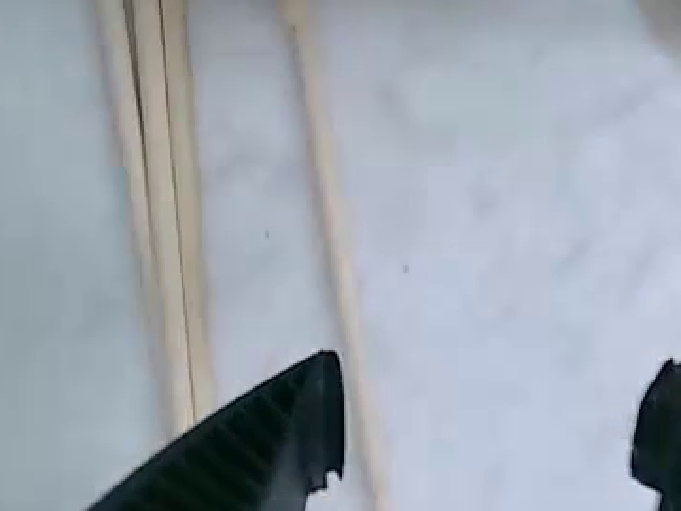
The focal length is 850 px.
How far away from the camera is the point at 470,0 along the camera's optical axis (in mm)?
195

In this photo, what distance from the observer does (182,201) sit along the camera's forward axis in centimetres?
19.9

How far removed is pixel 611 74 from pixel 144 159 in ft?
0.364

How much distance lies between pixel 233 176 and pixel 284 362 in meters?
0.047

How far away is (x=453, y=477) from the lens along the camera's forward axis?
0.709 ft

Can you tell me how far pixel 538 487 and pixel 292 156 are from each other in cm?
10.5

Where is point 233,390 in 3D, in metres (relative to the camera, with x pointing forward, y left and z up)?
(0.210, 0.026, -0.033)

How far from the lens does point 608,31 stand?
197 mm

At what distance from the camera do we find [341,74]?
7.71 inches

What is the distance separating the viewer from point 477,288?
206mm

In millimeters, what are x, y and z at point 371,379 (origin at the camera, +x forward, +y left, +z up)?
(210, -8, -31)

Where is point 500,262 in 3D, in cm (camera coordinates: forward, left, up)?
(20.5, -3.9, -0.2)

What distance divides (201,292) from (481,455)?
81 mm

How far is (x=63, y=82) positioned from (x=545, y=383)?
0.134 metres

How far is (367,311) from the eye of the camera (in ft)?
0.677

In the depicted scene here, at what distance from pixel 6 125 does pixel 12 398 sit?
64 millimetres

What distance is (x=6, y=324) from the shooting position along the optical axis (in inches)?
8.04

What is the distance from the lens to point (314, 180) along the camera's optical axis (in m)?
0.200
